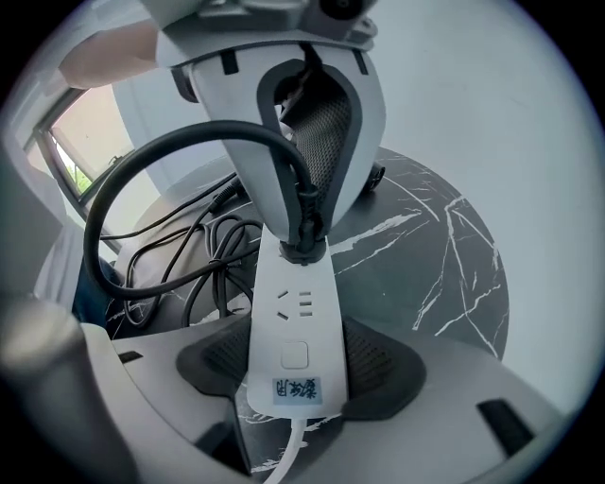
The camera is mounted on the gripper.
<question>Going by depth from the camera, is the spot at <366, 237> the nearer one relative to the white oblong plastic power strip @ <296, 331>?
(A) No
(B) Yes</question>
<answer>A</answer>
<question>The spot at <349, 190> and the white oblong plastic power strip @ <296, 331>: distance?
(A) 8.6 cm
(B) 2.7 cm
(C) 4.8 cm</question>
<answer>A</answer>
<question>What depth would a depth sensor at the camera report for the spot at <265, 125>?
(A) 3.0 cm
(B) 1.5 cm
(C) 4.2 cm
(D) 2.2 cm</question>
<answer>C</answer>
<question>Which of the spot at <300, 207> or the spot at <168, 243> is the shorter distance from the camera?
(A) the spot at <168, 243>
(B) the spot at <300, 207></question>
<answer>B</answer>
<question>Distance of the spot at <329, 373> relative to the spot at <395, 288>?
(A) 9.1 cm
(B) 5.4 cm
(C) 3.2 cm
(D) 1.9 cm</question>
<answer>A</answer>
